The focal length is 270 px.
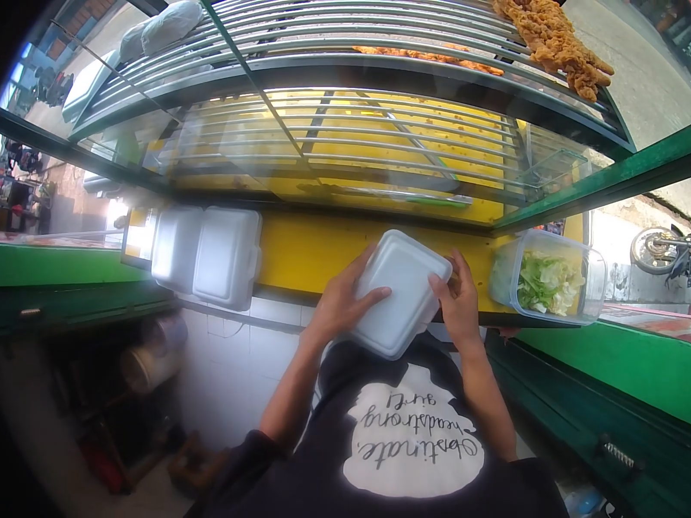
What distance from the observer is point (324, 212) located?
471 millimetres

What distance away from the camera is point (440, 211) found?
0.422m

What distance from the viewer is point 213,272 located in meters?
0.451

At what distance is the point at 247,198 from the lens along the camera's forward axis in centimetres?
46.2

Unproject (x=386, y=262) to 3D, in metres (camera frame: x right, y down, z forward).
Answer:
(0.062, 0.006, 0.397)

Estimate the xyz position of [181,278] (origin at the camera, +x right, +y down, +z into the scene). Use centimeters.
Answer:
(-32.6, 3.9, 45.0)

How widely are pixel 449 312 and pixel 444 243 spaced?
15.8 centimetres

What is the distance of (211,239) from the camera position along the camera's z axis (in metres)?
0.454

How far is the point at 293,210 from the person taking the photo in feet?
1.534

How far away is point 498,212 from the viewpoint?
0.403 metres

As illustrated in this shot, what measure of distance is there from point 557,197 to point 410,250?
0.230 m

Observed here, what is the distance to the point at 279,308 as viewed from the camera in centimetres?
141.4

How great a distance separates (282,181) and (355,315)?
0.256m

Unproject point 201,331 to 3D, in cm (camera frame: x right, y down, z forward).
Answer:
(-84.9, 41.6, 134.0)

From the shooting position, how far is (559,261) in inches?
15.34

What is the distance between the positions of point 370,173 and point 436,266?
179 millimetres
